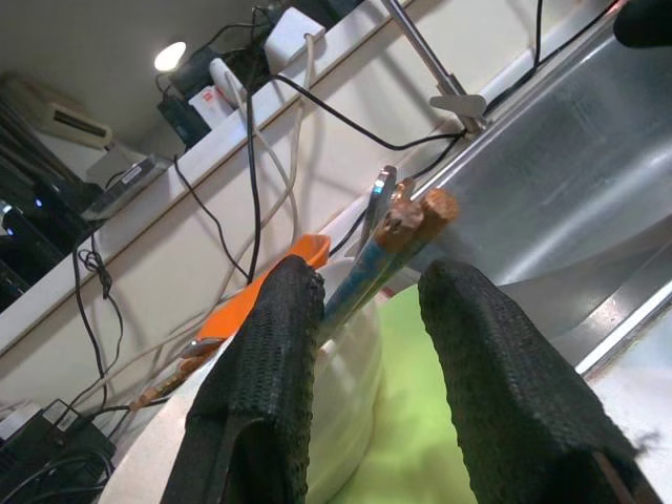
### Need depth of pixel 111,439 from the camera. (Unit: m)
0.59 metres

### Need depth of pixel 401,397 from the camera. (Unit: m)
0.19 metres

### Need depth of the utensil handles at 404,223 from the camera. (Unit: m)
0.07 metres

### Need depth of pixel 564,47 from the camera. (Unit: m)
0.64 metres

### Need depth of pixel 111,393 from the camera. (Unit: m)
0.61 metres

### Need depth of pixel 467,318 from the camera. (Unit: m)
0.08 metres

